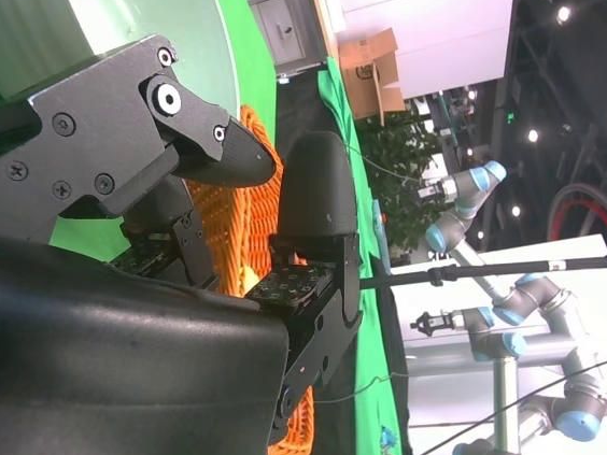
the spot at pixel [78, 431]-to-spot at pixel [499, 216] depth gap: 5.36 metres.
